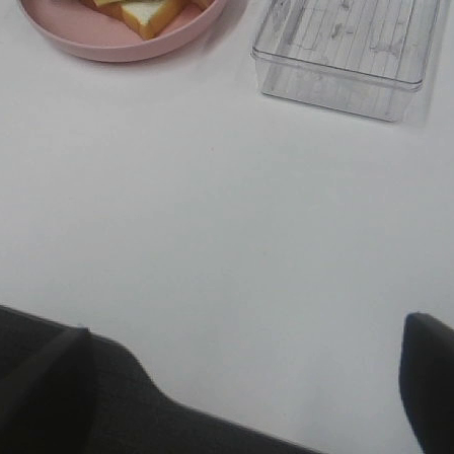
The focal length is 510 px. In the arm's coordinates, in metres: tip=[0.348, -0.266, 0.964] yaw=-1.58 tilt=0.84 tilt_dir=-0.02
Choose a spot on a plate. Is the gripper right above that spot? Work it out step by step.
Plate: at (80, 30)
Spot straight below the gripper: (228, 438)
Offset right in the picture ≈ -0.137 m
Offset up in the picture ≈ 0.349 m
Picture right, in the arm's axes = (cos(yaw), sin(yaw)) = (cos(-1.58), sin(-1.58)) = (-0.009, -1.000)
Picture up, in the arm's axes = (-sin(yaw), cos(yaw)) = (1.000, -0.009)
Move = offset right × picture right + offset up × picture up = -0.137 × (-0.009, -1.000) + 0.349 × (1.000, -0.009) = (0.350, 0.134) m
New position = tip + move = (0.348, -0.266) + (0.350, 0.134) = (0.698, -0.132) m
Length of the move = √(0.350² + 0.134²) = 0.375 m
Lined up (within 0.02 m)? 0.375 ≥ 0.02, so no
